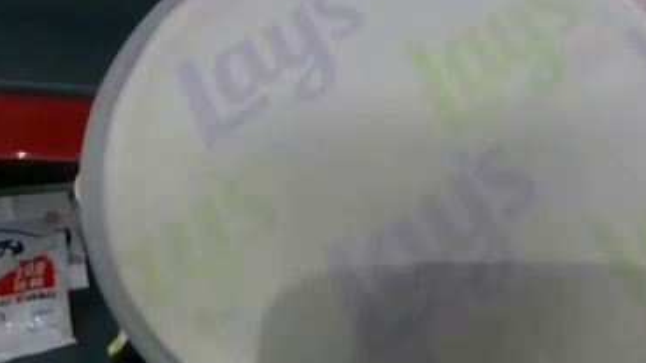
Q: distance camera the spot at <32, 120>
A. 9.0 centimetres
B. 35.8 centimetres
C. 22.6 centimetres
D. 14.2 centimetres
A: B. 35.8 centimetres
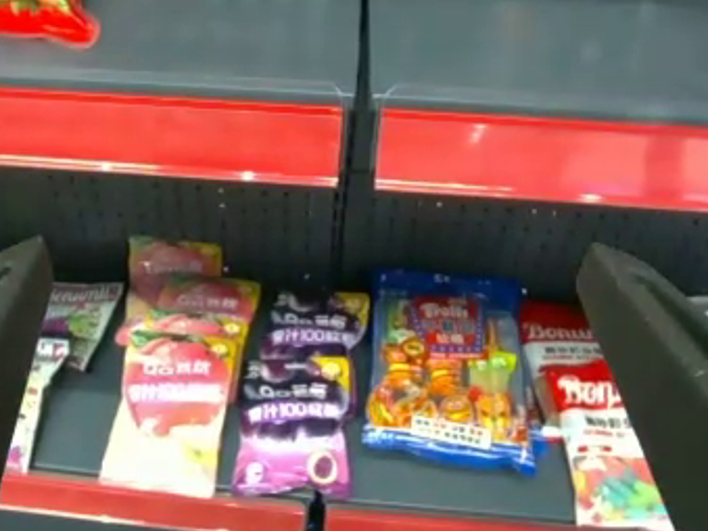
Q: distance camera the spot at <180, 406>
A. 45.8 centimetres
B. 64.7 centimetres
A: B. 64.7 centimetres
